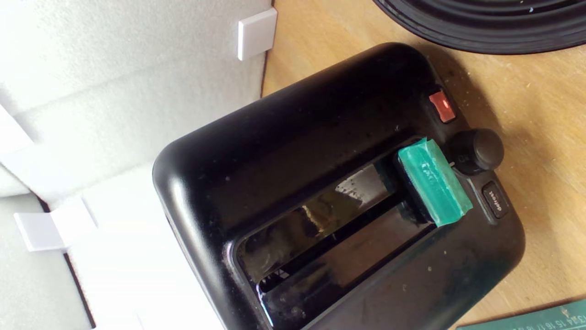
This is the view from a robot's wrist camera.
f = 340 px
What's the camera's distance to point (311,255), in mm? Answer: 186 millimetres
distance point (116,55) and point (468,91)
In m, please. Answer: 0.323 metres
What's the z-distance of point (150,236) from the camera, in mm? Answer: 513 millimetres
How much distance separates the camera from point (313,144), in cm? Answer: 19.6 centimetres
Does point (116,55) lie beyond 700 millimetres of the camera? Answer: no
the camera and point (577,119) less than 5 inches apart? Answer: no
